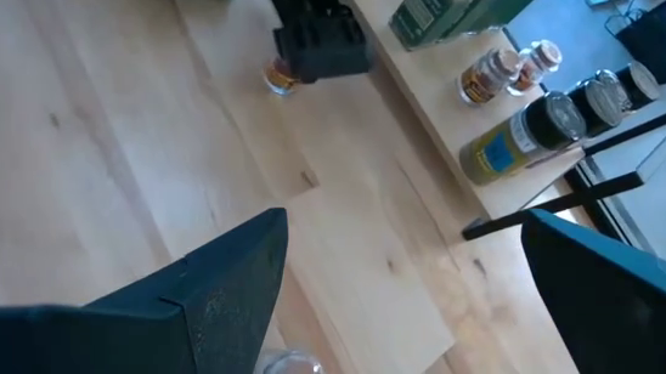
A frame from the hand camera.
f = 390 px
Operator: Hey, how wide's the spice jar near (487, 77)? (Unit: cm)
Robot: 3.7 cm.
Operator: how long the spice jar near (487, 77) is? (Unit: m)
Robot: 0.067 m.
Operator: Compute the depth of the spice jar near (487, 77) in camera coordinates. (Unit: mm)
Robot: 386 mm.
